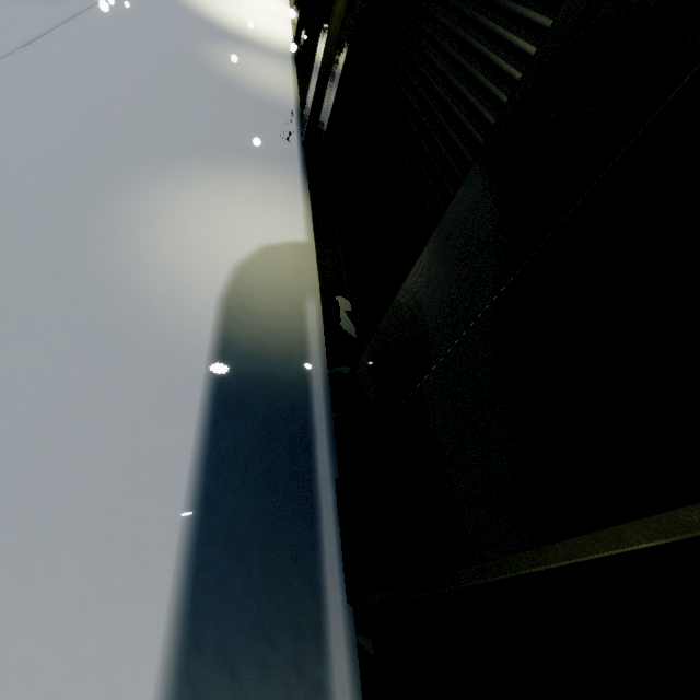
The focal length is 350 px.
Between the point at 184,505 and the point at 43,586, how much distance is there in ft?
2.79

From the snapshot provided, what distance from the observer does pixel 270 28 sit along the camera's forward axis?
13.0m

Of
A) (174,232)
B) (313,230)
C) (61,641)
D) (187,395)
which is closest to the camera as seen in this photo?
(61,641)

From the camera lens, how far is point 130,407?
2980mm

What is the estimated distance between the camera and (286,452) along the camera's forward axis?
10.5ft

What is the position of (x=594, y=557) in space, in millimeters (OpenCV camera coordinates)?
(802, 680, 1148)

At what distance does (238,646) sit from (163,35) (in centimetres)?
1247

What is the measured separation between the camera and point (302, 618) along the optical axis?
2475 millimetres

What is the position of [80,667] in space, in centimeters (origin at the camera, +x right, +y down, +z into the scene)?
(-154, 181, 200)

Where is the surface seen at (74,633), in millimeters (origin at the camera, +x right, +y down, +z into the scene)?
(-1635, 1687, 2080)

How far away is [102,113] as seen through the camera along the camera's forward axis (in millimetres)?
5668

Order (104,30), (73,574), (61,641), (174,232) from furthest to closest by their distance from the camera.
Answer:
(104,30) → (174,232) → (73,574) → (61,641)

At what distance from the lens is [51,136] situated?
487 cm

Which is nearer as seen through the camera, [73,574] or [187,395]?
[73,574]

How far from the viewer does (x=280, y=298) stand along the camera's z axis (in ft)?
14.4

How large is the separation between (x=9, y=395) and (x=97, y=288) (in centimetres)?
132

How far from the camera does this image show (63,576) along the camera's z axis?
7.25 ft

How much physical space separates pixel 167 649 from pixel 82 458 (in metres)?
1.44

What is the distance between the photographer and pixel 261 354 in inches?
148

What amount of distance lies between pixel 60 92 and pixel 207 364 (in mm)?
5798

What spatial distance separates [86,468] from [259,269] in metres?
2.89

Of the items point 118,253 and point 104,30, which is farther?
point 104,30

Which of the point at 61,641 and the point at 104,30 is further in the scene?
the point at 104,30
